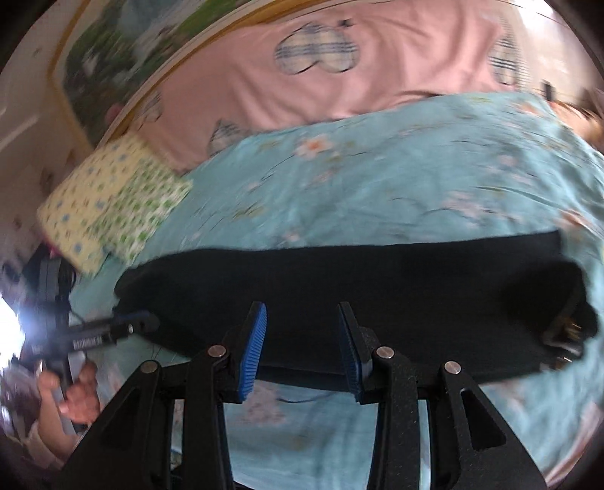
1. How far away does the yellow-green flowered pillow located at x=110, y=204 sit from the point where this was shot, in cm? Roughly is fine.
Around 58cm
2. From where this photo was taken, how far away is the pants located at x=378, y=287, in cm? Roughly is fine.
Around 18cm
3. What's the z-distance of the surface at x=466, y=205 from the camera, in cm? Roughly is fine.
Around 21cm
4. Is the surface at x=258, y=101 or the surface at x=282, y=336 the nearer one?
The surface at x=282, y=336
